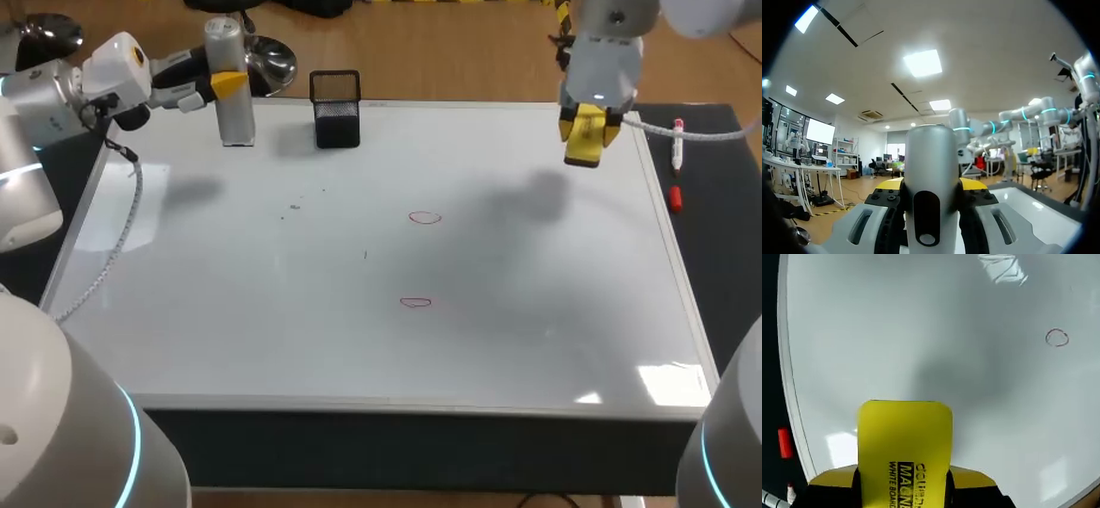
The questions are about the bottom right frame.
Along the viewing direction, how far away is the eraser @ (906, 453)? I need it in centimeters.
Approx. 9.3 centimeters.
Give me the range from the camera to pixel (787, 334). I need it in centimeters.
Approx. 20.0 centimeters.
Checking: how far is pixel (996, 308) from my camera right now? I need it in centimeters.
Approx. 22.6 centimeters.
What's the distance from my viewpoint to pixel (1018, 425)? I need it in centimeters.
Approx. 22.0 centimeters.
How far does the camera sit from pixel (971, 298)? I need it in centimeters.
Approx. 22.3 centimeters.
